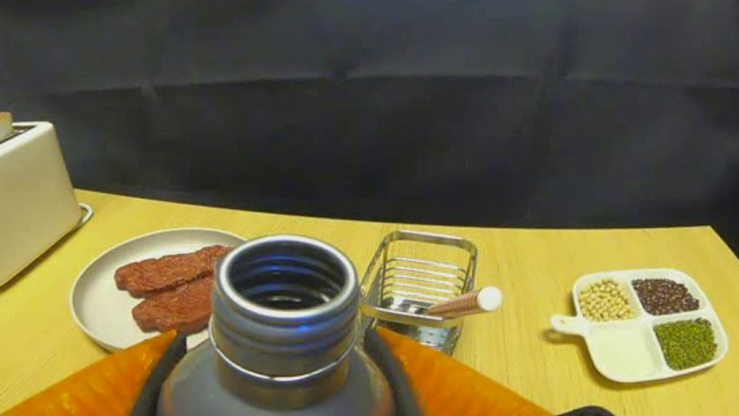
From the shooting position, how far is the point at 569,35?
0.535 meters

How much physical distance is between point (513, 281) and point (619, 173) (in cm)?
33.0

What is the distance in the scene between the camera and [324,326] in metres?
0.085

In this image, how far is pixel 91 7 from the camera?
56.0 cm

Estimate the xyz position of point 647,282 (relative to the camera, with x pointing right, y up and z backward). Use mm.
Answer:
(303, -98, -400)

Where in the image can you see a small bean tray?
(642,322)

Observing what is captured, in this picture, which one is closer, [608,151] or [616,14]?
[616,14]

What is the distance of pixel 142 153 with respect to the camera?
2.260 feet

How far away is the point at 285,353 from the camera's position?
0.275 feet

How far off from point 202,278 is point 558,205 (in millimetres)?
530

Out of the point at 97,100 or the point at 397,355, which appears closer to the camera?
the point at 397,355

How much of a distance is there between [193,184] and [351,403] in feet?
2.245

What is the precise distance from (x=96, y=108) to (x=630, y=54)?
34.84 inches

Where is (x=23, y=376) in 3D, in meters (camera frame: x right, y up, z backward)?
(-0.296, -0.190, -0.281)

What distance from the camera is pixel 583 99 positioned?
57.4cm

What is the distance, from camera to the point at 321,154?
2.167ft

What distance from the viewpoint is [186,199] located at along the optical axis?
2.376ft

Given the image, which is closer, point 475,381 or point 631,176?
point 475,381
